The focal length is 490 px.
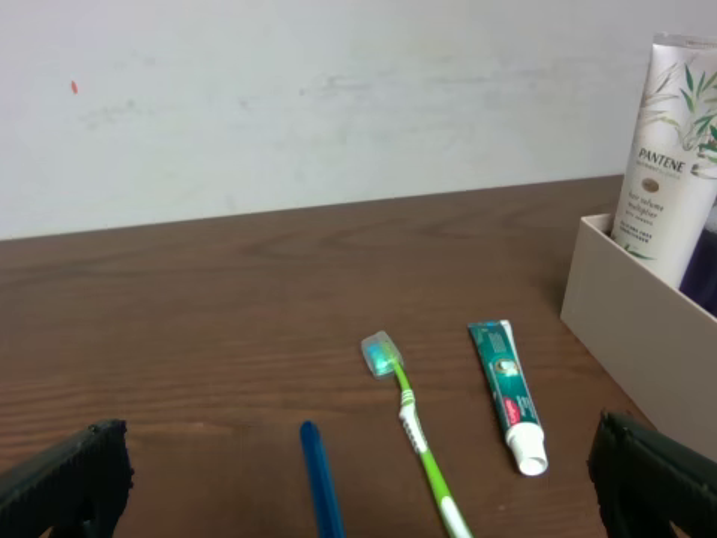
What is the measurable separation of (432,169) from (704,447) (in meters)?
0.440

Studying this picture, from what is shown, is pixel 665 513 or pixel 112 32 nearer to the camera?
pixel 665 513

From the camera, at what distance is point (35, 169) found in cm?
56.1

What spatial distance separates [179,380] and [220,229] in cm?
26.2

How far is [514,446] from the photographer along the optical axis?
0.284m

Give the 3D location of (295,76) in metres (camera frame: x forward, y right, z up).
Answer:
(0.552, -0.073, 0.219)

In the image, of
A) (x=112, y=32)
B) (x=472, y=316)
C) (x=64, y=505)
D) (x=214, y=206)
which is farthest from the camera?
(x=214, y=206)

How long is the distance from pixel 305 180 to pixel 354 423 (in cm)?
37.0

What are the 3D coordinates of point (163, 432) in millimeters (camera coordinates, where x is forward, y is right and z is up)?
(320, -130, -109)

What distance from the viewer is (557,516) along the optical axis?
0.850 feet

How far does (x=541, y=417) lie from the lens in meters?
0.318

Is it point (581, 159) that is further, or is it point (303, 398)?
point (581, 159)

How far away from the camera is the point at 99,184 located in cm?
58.1

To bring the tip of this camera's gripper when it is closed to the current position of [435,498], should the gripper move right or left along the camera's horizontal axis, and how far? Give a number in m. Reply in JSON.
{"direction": "right", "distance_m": 0.045}

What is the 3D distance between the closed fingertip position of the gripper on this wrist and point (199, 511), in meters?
0.221

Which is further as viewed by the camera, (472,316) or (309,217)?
(309,217)

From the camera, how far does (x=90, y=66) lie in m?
0.516

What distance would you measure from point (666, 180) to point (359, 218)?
35.2 centimetres

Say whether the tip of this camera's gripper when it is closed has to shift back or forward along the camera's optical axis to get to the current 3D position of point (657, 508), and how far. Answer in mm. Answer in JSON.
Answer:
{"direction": "back", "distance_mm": 19}

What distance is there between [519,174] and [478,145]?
74mm

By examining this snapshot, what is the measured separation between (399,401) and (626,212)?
7.79 inches

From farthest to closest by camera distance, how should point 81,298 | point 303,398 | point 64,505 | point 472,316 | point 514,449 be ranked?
1. point 81,298
2. point 472,316
3. point 303,398
4. point 514,449
5. point 64,505

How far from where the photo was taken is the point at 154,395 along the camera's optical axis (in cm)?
35.1

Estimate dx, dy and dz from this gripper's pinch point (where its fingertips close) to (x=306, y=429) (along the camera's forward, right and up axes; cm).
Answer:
(21.5, -3.1, -6.9)

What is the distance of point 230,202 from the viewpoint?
0.615 m

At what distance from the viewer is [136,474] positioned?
0.293m

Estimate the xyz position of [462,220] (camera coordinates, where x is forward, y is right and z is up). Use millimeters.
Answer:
(574, 122, 57)
